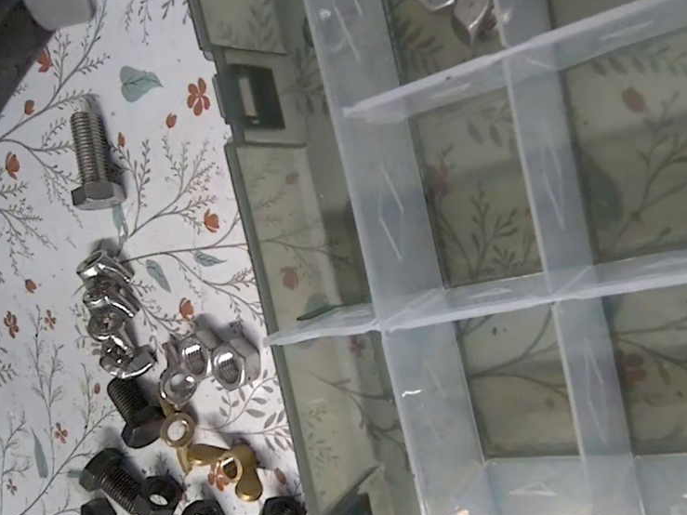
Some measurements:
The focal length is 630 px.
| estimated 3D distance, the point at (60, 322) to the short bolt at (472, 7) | 34 centimeters. |
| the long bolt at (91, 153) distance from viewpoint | 37 centimeters. |
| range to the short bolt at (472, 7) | 22 centimeters. |
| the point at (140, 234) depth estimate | 38 centimeters. |
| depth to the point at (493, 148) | 25 centimeters. |
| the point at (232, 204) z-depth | 34 centimeters. |
